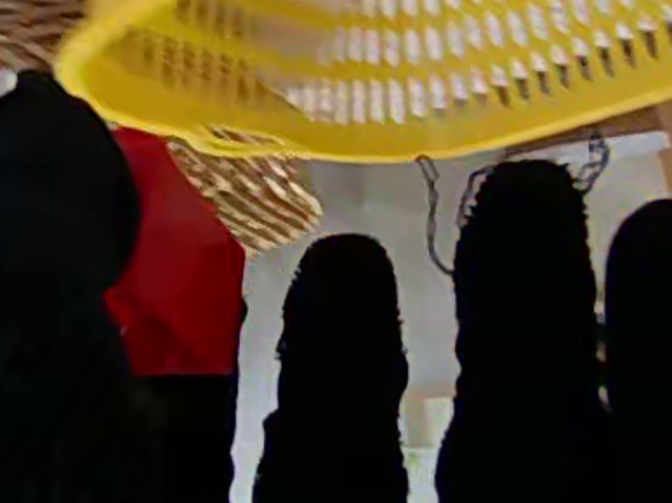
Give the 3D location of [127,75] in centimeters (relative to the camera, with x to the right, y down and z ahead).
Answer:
(-5.0, -4.3, 22.6)

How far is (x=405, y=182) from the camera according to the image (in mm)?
812

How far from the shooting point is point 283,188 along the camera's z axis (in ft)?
1.130

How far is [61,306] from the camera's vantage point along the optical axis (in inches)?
2.88

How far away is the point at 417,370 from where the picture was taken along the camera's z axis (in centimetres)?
78.9

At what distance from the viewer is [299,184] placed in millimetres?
346

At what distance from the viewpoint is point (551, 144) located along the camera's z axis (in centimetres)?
72.8

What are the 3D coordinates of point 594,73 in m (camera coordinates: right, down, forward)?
(0.076, -0.052, 0.278)

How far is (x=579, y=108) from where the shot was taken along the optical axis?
11.13 inches

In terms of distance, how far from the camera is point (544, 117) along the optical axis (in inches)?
11.34

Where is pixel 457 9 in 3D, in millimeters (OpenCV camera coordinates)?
(37, -75, 290)

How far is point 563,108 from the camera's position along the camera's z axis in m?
0.285
